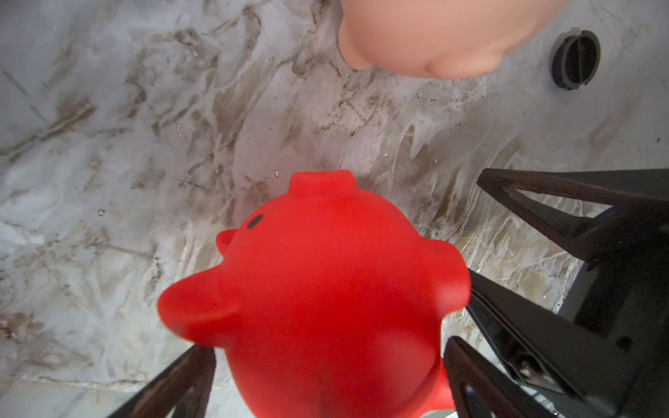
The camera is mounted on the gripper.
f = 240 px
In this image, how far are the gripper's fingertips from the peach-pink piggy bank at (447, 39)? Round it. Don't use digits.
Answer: five inches
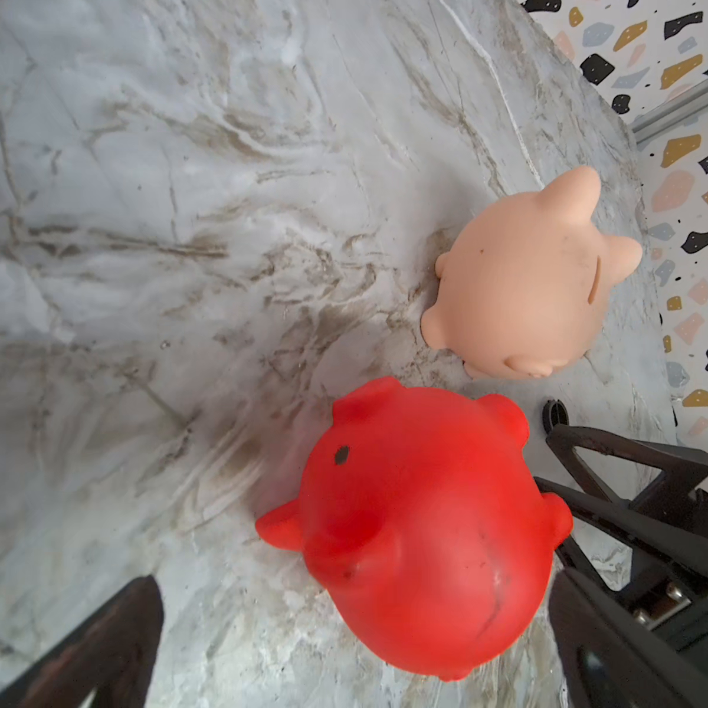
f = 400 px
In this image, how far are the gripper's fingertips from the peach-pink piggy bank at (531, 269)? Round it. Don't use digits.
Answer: seven inches
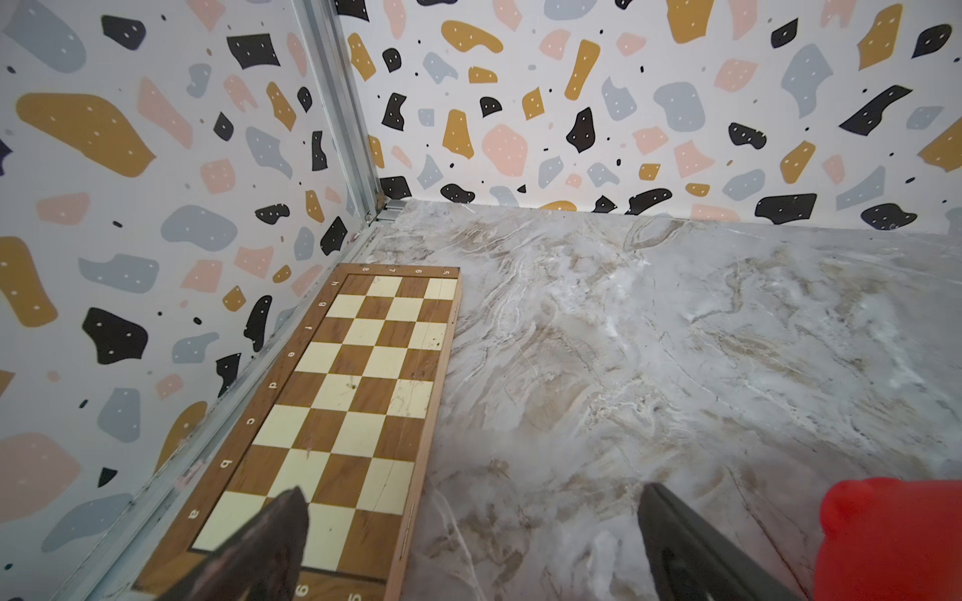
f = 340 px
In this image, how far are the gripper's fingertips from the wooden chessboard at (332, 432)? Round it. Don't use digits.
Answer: six inches
